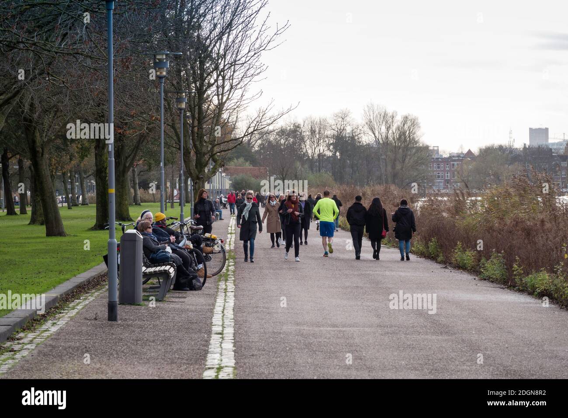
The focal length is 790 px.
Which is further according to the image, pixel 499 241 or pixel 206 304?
pixel 499 241

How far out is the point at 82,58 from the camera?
55.8ft

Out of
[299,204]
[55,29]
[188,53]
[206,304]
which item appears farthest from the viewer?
[188,53]

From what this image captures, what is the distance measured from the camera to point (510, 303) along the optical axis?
41.8 feet

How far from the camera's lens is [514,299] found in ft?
43.7

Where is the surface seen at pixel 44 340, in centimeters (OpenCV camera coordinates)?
(-263, 144, 871)

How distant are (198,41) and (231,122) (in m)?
7.76

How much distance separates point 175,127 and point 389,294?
2179cm

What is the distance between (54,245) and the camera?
24609 millimetres

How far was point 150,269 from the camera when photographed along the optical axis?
1246 cm

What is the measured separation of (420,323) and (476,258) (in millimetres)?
8816

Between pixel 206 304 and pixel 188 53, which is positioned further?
pixel 188 53

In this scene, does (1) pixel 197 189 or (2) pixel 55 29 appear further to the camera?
(1) pixel 197 189

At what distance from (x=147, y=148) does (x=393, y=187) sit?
13.5 m

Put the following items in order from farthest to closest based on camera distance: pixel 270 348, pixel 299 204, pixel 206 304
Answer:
pixel 299 204 > pixel 206 304 > pixel 270 348

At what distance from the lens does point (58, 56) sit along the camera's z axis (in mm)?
16016

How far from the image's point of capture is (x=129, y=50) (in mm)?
17906

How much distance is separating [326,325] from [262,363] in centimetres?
263

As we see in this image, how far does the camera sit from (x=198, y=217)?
69.8ft

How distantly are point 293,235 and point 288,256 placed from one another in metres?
1.54

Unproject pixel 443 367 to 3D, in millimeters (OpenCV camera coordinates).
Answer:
(1485, 1473, 7406)

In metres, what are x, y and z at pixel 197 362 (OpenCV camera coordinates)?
(-0.82, 1.46, 7.56)

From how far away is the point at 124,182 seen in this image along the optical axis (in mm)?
39094
